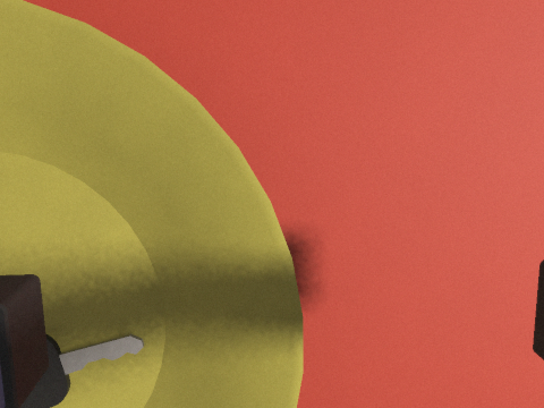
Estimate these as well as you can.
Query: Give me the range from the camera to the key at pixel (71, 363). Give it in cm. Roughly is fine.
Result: 17 centimetres
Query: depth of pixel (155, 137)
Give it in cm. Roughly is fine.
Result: 15 centimetres
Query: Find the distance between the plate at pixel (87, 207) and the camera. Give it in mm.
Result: 167 millimetres
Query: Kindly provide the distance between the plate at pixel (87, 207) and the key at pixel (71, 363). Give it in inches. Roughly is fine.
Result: 2 inches
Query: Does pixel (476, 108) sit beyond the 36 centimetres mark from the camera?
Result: nope
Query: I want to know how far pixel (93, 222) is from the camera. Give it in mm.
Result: 168 millimetres
